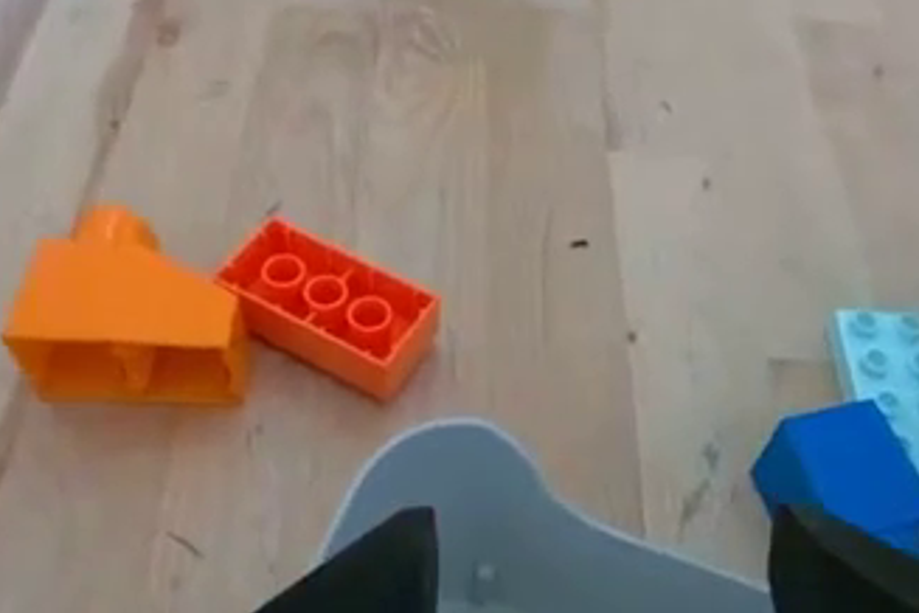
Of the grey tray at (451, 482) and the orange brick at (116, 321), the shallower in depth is the grey tray.
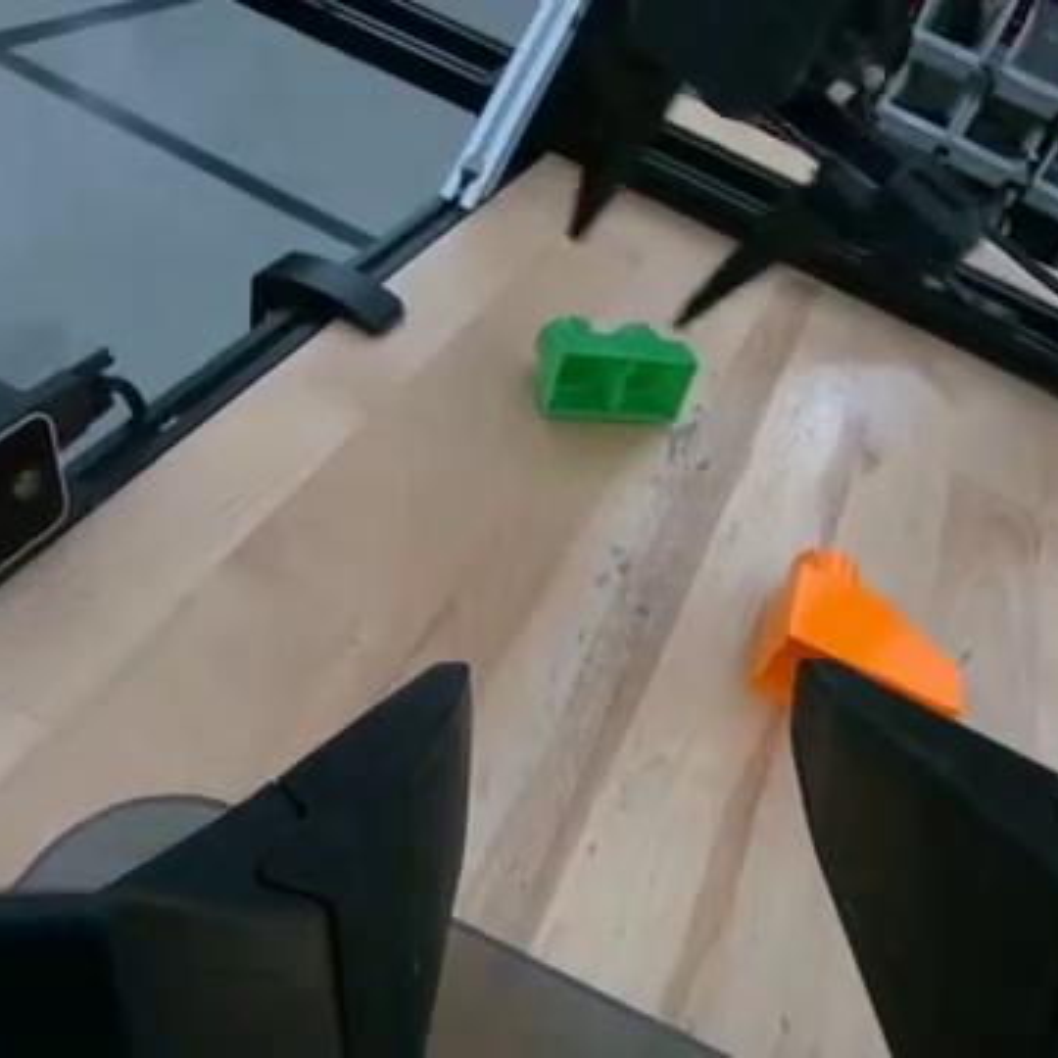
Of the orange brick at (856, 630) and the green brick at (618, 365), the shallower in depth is the orange brick.
